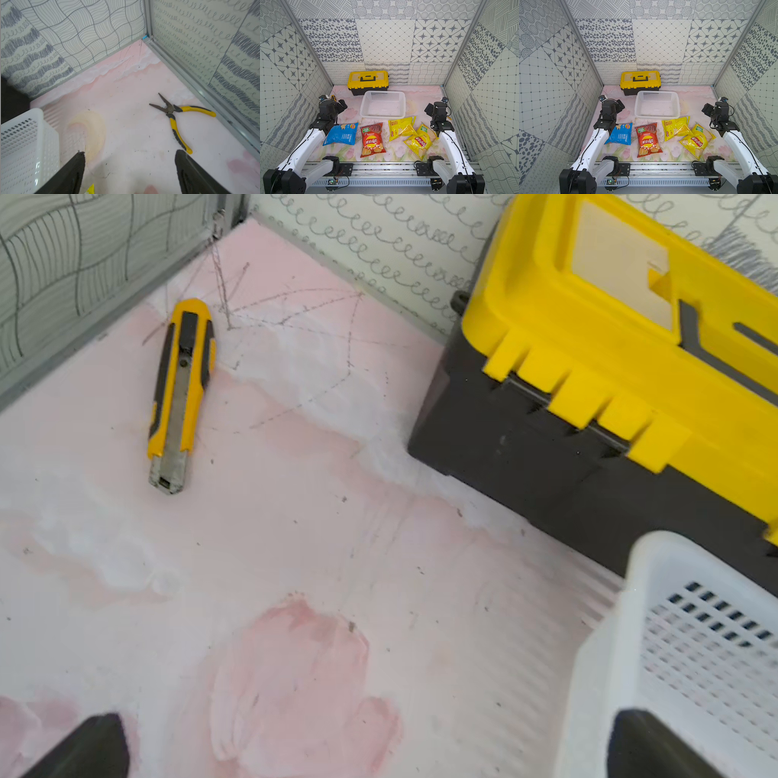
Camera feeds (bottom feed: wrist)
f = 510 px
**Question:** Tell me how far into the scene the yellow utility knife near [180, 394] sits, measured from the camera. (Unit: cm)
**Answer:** about 36.5 cm

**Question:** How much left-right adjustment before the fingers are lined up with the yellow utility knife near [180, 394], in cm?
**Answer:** 13.5 cm left

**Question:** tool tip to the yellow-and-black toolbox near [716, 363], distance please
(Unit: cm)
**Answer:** about 29.5 cm

